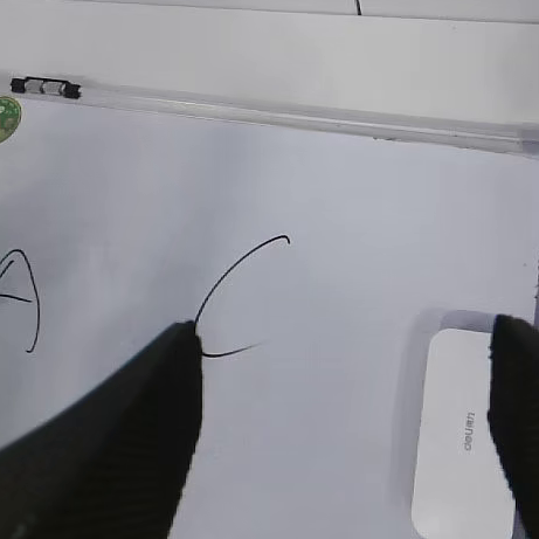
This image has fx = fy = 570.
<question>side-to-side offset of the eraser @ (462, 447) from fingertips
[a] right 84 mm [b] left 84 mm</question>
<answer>a</answer>
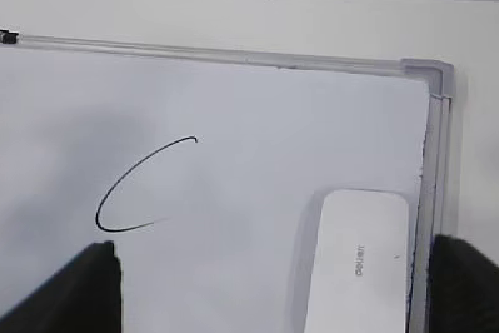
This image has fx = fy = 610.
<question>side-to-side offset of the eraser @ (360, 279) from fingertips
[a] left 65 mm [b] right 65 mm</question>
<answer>b</answer>
